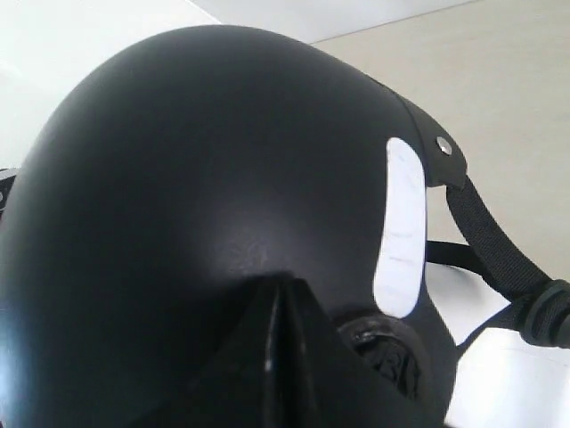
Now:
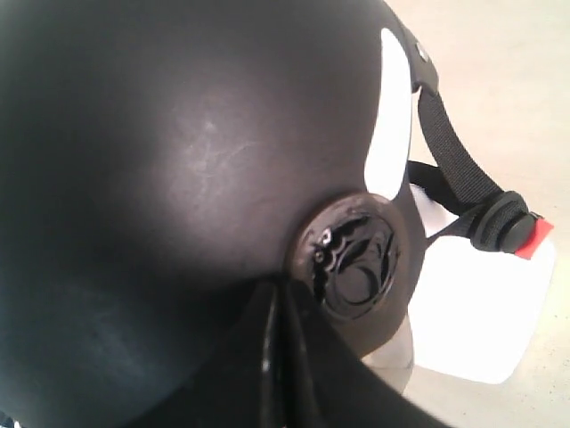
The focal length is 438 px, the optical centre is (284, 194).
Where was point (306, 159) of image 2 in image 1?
hidden
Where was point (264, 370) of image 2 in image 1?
on the gripper
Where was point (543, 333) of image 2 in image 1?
out of view
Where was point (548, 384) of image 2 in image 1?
out of view
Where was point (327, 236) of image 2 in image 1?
hidden
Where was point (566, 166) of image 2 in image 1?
out of view
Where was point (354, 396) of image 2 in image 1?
on the gripper
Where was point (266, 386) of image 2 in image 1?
on the gripper
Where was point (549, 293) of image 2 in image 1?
out of view
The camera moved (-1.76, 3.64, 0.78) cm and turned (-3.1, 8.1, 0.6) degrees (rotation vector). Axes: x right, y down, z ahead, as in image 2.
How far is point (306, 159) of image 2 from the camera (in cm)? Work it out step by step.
Match in image 1: hidden, so can't triangulate
Depth ≈ 12.0 cm
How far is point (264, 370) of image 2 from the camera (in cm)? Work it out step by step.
Match in image 1: it moves with the camera, so can't triangulate
Depth ≈ 7.6 cm
